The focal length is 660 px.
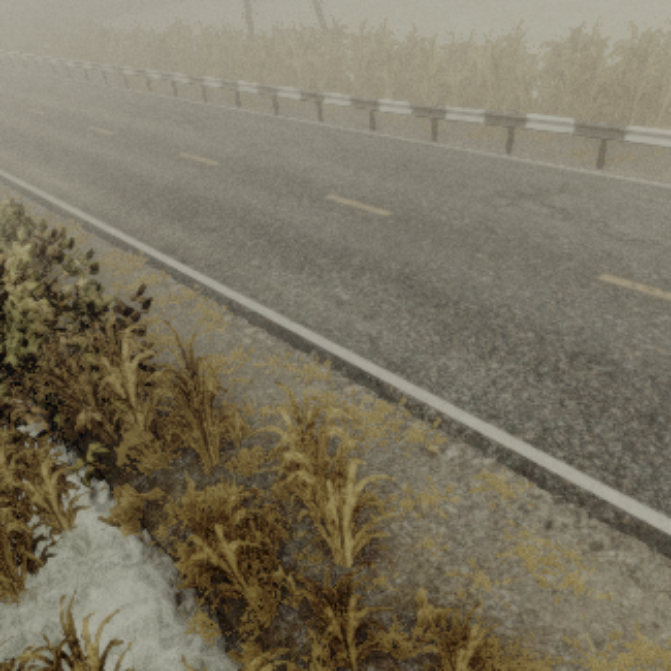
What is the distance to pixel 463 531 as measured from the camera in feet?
23.5

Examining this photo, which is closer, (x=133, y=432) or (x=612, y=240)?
(x=133, y=432)

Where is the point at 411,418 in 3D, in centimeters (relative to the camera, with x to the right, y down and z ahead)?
(90, 108, 870)

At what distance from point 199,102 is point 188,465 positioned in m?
18.0

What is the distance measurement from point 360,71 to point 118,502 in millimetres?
17523

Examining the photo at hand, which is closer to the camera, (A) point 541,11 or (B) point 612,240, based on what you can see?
(B) point 612,240

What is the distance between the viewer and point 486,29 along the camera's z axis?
29663 mm

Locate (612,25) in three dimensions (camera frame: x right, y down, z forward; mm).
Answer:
(9553, -11026, 27356)

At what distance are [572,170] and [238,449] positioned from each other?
9.53 metres

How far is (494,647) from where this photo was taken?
18.0ft

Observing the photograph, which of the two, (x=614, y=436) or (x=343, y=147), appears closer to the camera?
(x=614, y=436)

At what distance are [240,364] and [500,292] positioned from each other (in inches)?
158

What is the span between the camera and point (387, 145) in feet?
55.4

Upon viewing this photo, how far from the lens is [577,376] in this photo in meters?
8.86

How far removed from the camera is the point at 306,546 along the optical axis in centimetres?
707

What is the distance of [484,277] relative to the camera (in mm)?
11006

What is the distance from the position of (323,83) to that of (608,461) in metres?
17.9

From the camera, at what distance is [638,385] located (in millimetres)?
8634

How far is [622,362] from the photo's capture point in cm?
901

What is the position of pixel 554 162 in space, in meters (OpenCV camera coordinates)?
(4.34, -3.53, 15.28)

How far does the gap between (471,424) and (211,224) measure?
7875 millimetres

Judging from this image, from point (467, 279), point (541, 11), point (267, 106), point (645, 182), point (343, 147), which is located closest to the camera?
point (467, 279)

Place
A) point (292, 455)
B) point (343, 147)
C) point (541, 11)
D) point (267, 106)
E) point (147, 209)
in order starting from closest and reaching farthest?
1. point (292, 455)
2. point (147, 209)
3. point (343, 147)
4. point (267, 106)
5. point (541, 11)
